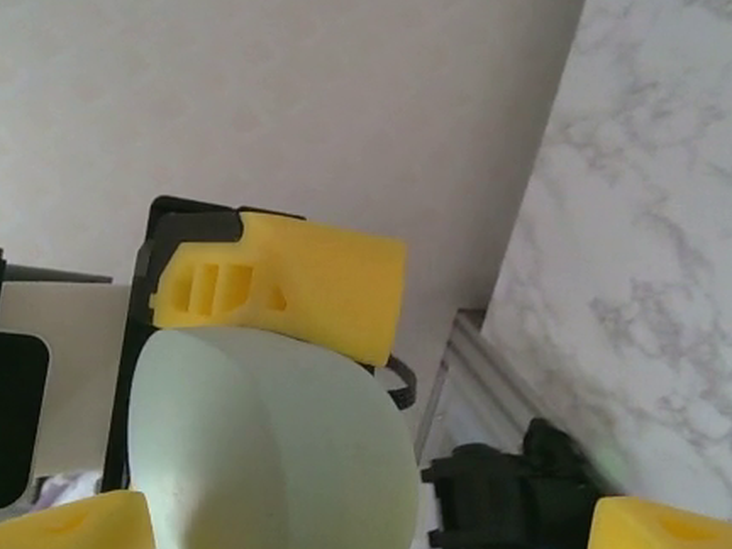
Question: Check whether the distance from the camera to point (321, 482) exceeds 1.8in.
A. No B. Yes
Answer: B

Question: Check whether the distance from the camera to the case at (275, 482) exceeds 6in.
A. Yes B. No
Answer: B

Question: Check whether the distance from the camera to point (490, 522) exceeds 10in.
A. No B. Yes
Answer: B

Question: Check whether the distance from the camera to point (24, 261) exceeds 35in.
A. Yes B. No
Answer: B

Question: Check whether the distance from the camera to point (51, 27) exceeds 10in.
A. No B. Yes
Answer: B

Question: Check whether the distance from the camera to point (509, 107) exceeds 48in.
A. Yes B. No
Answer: B

